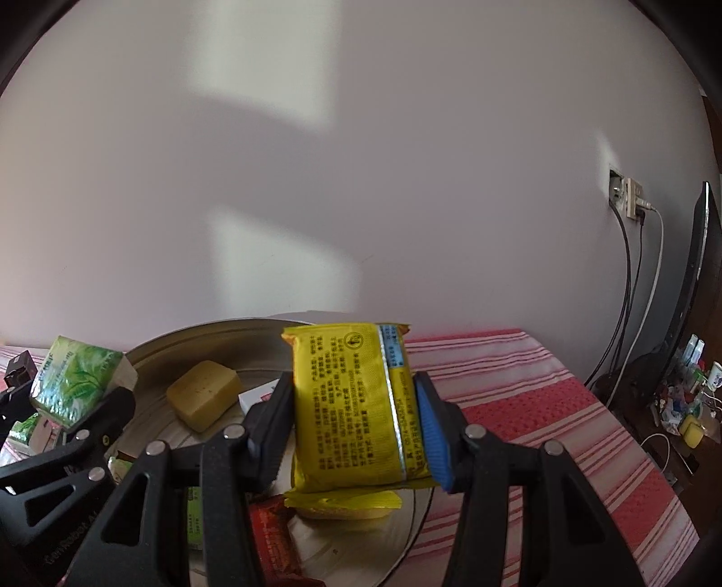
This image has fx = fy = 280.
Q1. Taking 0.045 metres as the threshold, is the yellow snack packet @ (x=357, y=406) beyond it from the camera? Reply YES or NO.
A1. YES

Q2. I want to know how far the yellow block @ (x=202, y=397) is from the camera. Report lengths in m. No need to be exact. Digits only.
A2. 0.21

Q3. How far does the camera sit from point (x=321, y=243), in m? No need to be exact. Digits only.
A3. 0.29

